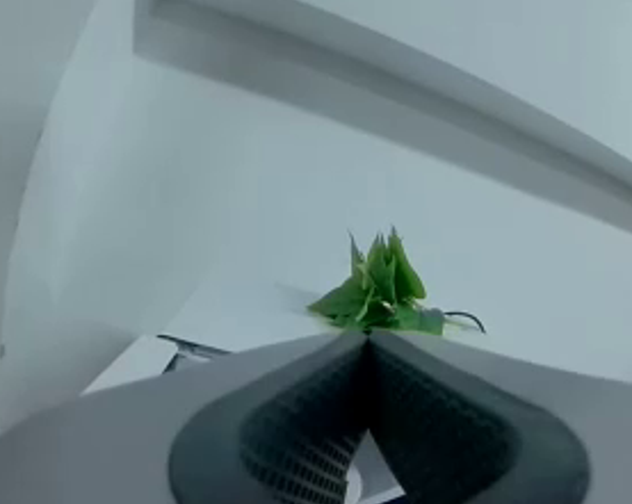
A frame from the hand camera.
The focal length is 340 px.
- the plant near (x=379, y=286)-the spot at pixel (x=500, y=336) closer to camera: The plant near (x=379, y=286)
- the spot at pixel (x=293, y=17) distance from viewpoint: 56cm
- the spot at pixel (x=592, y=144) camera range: 67cm
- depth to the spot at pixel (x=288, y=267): 74cm
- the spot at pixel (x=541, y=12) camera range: 55cm
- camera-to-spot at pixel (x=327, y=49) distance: 66cm
